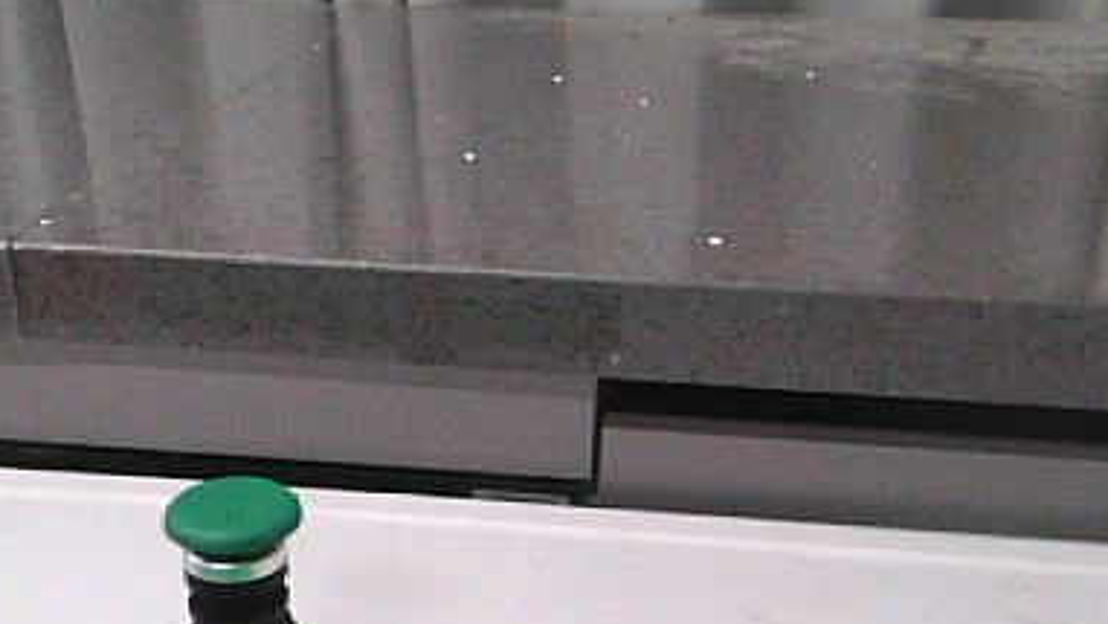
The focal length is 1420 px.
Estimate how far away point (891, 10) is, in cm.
96.8
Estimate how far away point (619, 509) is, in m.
0.57
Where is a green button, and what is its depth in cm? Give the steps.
Position in the image: (227, 518)
Edges: (166, 518), (300, 518)
Size in pixels = 300 − 166 = 134 px
True size ≈ 3.6 cm
Depth = focal length × true size ÷ size in pixels = 1420 × 3.6 ÷ 134 = 38.1 cm
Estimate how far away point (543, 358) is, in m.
0.53
